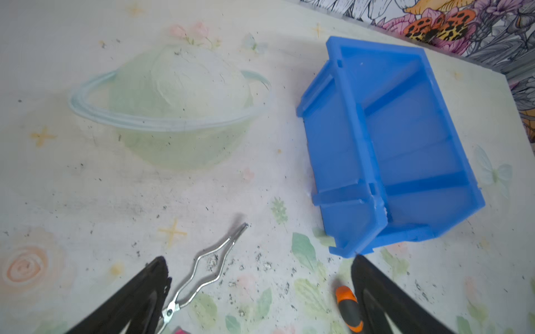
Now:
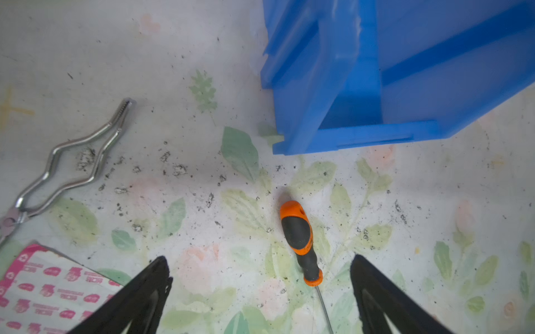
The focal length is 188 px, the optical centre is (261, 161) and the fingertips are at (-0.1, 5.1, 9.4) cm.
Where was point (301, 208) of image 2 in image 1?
[351, 292]
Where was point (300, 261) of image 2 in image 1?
out of view
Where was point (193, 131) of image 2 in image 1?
[274, 237]
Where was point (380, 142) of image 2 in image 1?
[398, 243]
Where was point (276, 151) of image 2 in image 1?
[333, 252]
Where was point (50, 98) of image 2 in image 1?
[195, 223]
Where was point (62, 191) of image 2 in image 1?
[201, 287]
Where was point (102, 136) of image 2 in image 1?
[222, 245]
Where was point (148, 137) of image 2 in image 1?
[248, 244]
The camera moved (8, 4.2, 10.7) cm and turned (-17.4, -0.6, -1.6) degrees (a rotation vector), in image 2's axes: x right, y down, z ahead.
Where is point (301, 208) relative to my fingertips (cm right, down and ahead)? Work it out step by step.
Match in image 1: (351, 292)
Lens distortion: small
With the camera's turn undone = (351, 292) rotated by (17.4, 0.6, 1.6) degrees = (338, 223)
Disparity in x = 338 - 301 = 37 px
Pixels from centre = 338 - 261 = 77 px
Depth = (focal length * move right - pixels from centre * move ahead) / disparity = (188 * 8 - 77 * 10.7) / 37 = (1504 - 823.9) / 37 = 680.1 / 37 = 18.4 cm
Right of the camera ≈ 3.9 cm
Down from the camera ≈ 4.3 cm
From the fingertips = (right, down, depth) - fingertips = (3.9, 4.3, 18.4) - (-0.1, 5.1, 9.4) = (4.0, -0.8, 9.0) cm
Between the fingers? no
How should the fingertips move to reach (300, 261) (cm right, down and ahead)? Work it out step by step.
Match in image 1: out of view, so can't triangulate
Estimated depth ≈ 18.0 cm
Right of the camera ≈ 3.7 cm
Down from the camera ≈ 9.0 cm
From the fingertips = (right, down, depth) - fingertips = (3.7, 9.0, 18.0) - (-0.1, 5.1, 9.4) = (3.8, 3.9, 8.6) cm
Between the fingers? no
